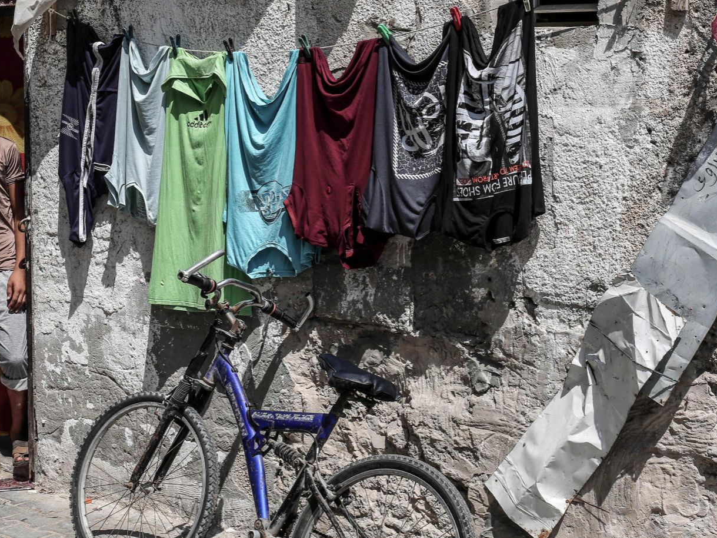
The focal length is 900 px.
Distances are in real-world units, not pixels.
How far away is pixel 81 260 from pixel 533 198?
8.05 feet

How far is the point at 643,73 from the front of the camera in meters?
3.26

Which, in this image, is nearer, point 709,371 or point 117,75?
point 709,371

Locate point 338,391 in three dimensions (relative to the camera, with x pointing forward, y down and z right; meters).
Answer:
(3.33, 0.45, -0.07)

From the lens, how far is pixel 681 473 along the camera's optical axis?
334 centimetres

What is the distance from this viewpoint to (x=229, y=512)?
4.37m

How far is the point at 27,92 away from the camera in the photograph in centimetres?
474

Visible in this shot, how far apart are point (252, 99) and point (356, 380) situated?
1394mm

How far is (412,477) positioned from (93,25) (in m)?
2.76

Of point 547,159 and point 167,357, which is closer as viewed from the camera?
point 547,159

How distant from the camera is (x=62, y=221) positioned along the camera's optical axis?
468 cm

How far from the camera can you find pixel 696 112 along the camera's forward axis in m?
3.20

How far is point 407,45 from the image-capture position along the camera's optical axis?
3680mm

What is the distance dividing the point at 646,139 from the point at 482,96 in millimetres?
605

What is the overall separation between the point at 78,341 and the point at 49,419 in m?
0.52

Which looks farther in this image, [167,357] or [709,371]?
[167,357]

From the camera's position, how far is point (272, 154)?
3894mm

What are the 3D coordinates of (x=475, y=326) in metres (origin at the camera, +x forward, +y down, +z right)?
(3.66, 0.23, 0.47)

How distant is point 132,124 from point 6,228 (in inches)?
51.1

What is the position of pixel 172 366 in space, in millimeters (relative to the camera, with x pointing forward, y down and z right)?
(4430, 484, -924)

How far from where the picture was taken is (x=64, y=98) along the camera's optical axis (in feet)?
14.4
